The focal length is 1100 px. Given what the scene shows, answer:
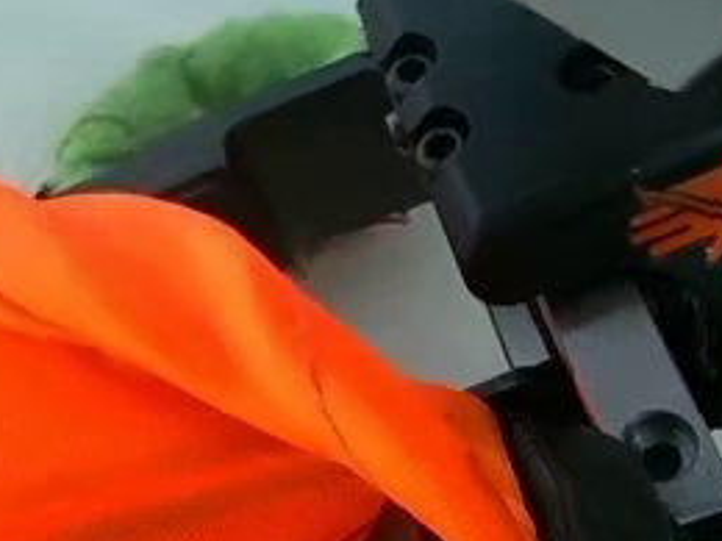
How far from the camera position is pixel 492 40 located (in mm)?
110

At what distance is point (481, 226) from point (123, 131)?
134mm

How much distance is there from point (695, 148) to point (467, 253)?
0.022 m

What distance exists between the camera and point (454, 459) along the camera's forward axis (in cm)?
8.1

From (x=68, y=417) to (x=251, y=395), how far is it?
0.022 meters

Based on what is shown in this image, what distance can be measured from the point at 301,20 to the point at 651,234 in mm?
148

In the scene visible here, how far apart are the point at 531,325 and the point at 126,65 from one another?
0.168 m

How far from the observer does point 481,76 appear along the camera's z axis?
108mm

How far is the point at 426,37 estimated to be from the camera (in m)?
0.114

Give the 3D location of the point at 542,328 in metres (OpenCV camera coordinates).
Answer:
(0.019, 0.006, 0.112)

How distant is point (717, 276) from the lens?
0.105 meters

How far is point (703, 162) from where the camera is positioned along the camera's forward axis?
0.321 feet

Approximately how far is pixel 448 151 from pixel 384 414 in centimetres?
3.3

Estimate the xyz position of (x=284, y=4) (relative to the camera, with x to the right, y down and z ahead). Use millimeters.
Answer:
(-18, -63, 270)

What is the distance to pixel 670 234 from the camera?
0.336ft

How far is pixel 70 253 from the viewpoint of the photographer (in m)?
0.089

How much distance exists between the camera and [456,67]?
0.359 feet

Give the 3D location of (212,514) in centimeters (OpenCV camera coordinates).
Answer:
(-1.3, 2.2, 9.7)
